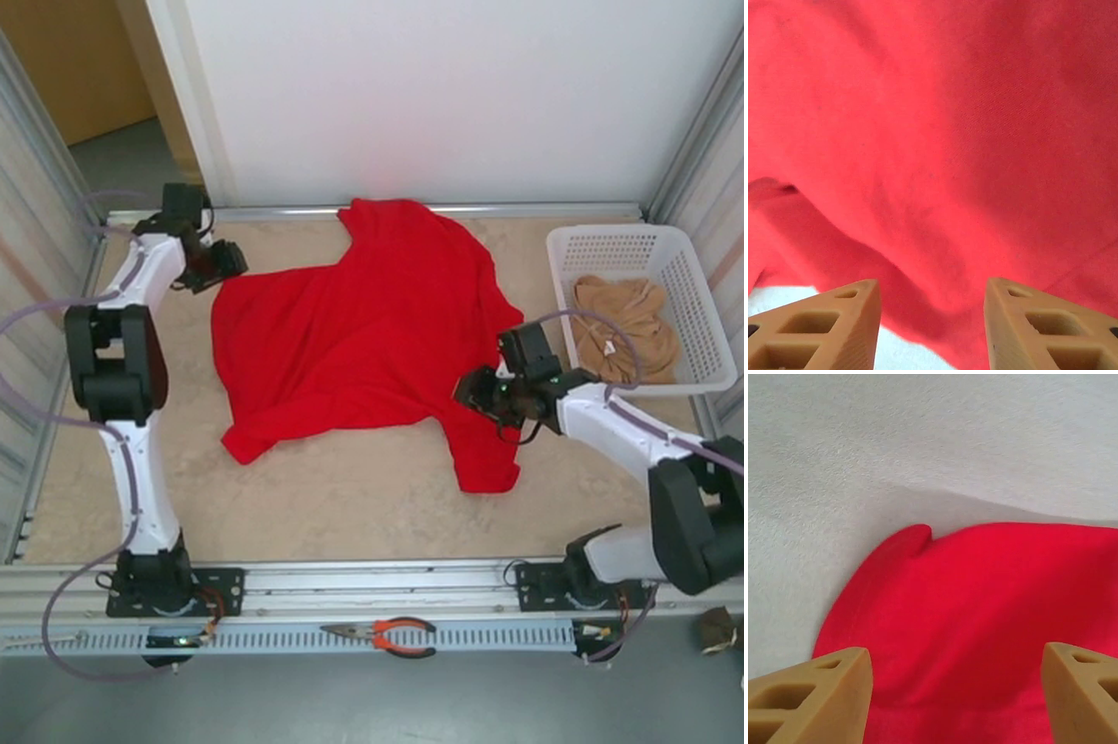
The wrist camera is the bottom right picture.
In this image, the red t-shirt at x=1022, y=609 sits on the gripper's right.
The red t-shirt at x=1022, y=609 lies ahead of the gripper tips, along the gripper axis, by 6.7 cm.
